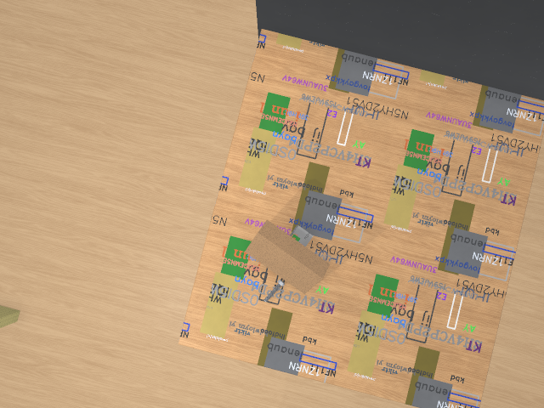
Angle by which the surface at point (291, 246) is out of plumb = 53°
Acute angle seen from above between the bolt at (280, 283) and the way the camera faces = 41°
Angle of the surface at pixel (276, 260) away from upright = 37°
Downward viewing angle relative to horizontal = 88°
